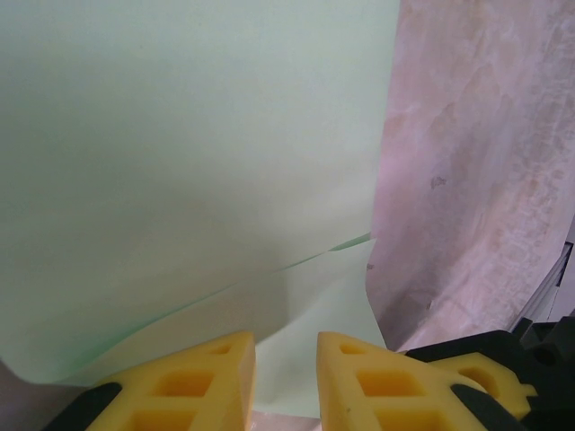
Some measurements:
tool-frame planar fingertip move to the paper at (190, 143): left: 1.8 centimeters; up: 5.6 centimeters
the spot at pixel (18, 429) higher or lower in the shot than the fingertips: lower
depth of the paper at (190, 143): 6.5 centimeters
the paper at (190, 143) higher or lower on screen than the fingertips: higher
